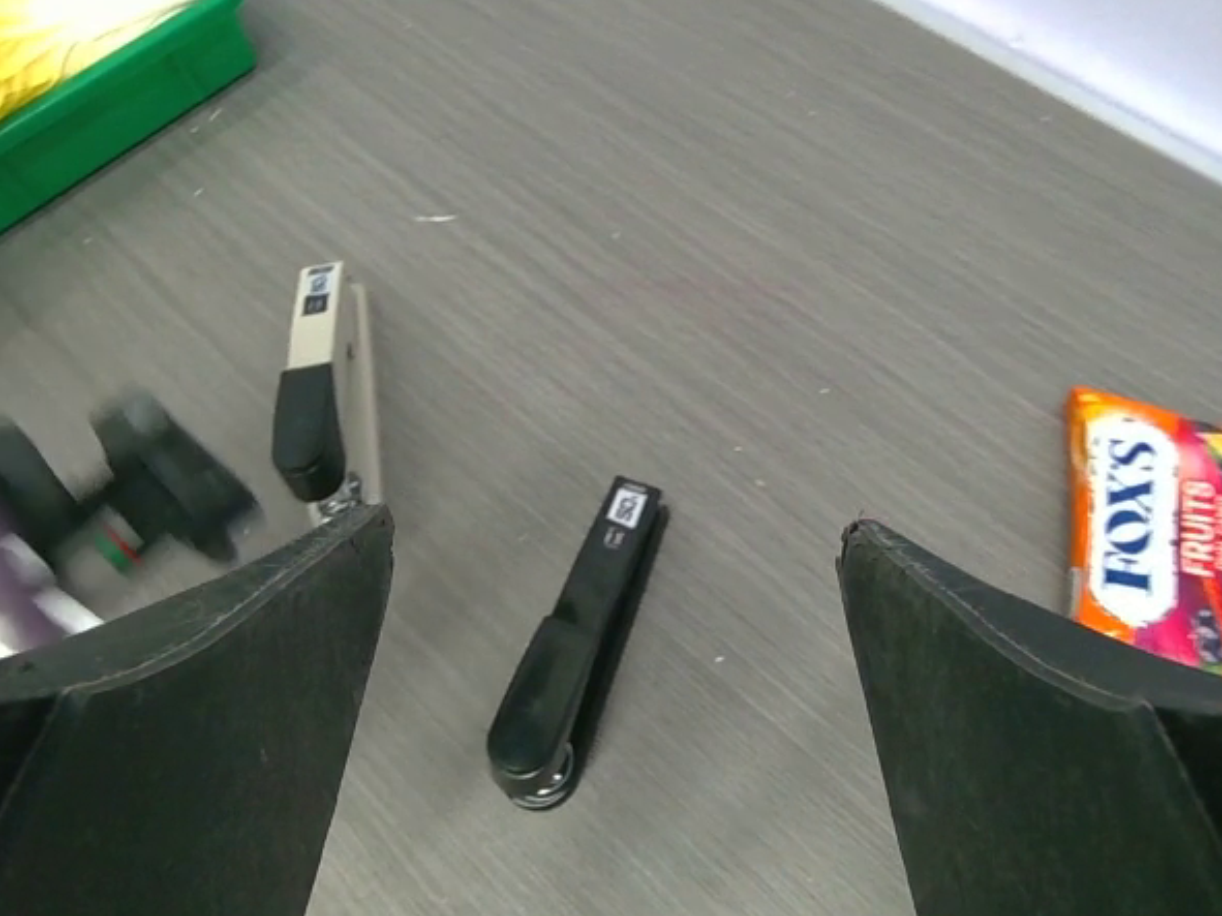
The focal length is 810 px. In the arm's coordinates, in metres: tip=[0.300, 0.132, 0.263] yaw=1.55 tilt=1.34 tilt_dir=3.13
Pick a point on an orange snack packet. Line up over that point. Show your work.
Orange snack packet: pixel (1177, 542)
Spot straight below the gripper: (642, 713)
Error right in the picture ≈ 0.241 m
Error up in the picture ≈ 0.066 m
Picture right, in the arm's axes = (cos(yaw), sin(yaw)) = (cos(1.55), sin(1.55)) = (0.021, 1.000)
Picture up, in the arm's axes = (-sin(yaw), cos(yaw)) = (-1.000, 0.021)
Move = error right × picture right + error up × picture up = 0.241 × (0.021, 1.000) + 0.066 × (-1.000, 0.021) = (-0.061, 0.242) m
New position = tip + move = (0.300, 0.132) + (-0.061, 0.242) = (0.239, 0.374) m
Distance to move = √((-0.061)² + 0.242²) = 0.250 m
Lined up before the move (within 0.02 m)? 0.250 ≥ 0.02, so no
